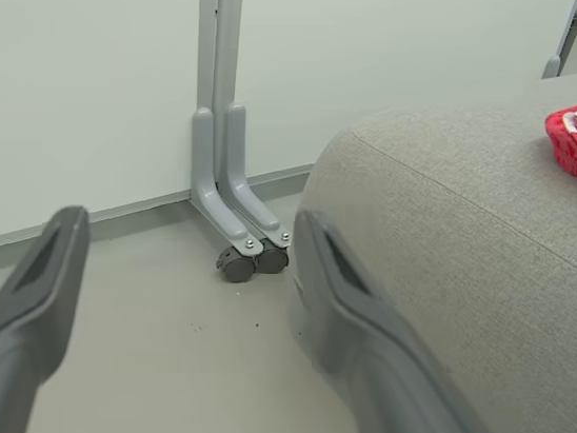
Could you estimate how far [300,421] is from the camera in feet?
2.156

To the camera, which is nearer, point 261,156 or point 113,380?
point 113,380

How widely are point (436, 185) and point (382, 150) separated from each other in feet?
0.263

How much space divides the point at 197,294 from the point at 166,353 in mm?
129

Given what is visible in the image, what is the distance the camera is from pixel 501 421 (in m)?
0.473

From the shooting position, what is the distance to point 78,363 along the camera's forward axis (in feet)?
2.164

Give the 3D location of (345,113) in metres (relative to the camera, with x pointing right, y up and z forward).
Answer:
(0.113, 0.210, 1.076)

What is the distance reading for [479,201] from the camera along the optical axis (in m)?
0.502

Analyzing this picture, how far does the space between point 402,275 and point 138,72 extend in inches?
19.45

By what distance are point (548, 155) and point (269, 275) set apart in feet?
1.534

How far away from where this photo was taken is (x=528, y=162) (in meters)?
0.530

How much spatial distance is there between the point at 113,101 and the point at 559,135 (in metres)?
0.574

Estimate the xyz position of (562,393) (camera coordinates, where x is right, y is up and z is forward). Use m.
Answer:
(0.199, -0.131, 0.428)

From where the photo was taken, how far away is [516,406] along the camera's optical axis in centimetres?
45.9

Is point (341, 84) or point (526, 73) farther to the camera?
point (526, 73)

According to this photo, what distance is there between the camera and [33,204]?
29.81 inches

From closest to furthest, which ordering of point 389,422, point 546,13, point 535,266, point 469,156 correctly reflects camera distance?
point 389,422 → point 535,266 → point 469,156 → point 546,13

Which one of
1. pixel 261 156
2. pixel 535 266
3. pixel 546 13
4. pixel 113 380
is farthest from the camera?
pixel 546 13

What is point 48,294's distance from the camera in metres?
0.075

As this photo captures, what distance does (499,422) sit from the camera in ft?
1.558

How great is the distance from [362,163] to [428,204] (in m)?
0.094

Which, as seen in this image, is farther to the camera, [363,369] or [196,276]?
[196,276]

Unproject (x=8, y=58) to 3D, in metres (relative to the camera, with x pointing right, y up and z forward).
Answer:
(-0.375, 0.216, 0.630)
